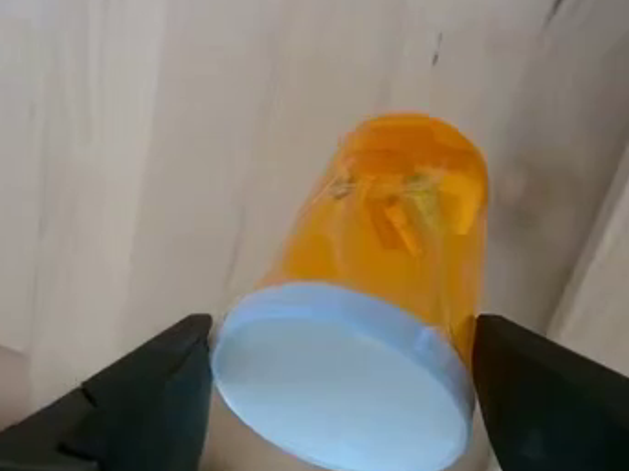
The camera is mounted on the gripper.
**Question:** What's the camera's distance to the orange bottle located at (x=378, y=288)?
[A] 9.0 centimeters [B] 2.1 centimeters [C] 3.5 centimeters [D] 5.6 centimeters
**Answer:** A

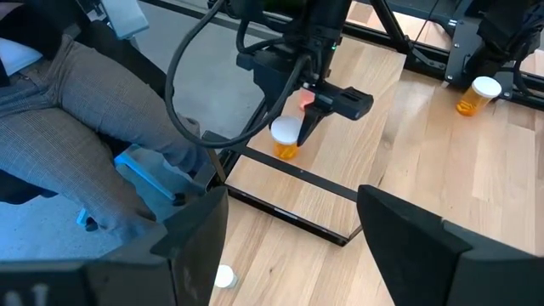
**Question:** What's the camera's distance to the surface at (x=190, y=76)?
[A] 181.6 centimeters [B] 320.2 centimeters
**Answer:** A

